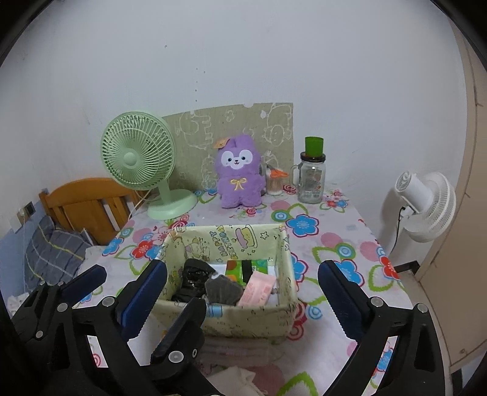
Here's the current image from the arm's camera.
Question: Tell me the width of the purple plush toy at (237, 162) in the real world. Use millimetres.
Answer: Approximately 121 millimetres.

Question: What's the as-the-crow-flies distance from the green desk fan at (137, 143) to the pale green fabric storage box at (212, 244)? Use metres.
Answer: Approximately 0.28 metres.

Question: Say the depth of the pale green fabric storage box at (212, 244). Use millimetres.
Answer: Approximately 320 millimetres.

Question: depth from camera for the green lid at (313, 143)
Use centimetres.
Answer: Approximately 44 centimetres.

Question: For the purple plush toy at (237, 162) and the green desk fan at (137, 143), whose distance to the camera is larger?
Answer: The purple plush toy.

